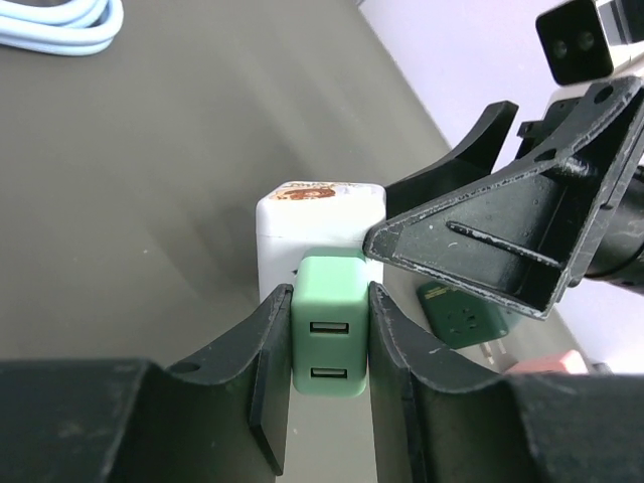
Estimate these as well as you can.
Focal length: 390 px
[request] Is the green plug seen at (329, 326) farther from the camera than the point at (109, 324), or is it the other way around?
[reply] the point at (109, 324)
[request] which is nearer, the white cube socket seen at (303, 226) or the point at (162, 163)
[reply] the white cube socket seen at (303, 226)
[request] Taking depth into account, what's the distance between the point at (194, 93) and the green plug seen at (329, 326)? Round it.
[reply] 0.18 m
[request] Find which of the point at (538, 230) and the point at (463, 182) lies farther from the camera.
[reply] the point at (463, 182)
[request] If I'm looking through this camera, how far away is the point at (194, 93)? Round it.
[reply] 0.24 m
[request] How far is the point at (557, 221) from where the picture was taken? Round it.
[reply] 0.17 m
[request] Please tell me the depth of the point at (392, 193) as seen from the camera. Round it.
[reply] 0.22 m
